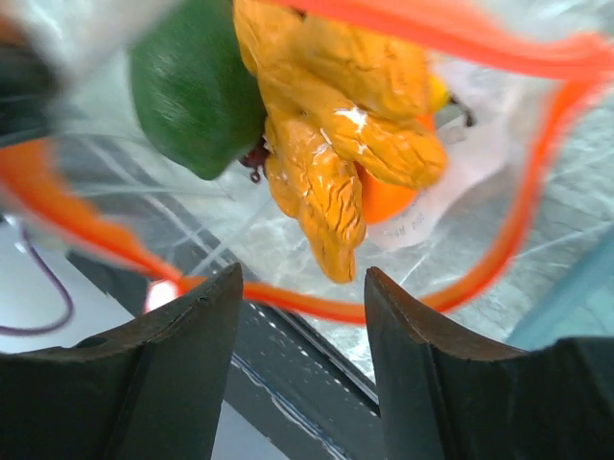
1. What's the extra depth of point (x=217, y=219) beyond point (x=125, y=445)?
It's 26.9 cm deeper.
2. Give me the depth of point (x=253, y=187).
Around 31.2 cm.
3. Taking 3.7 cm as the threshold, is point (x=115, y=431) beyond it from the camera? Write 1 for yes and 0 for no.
1
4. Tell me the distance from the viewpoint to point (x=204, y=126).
Depth: 16.7 cm.
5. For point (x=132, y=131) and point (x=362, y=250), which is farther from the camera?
Point (x=132, y=131) is deeper.
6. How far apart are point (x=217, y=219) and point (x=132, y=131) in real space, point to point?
Around 11.3 cm.
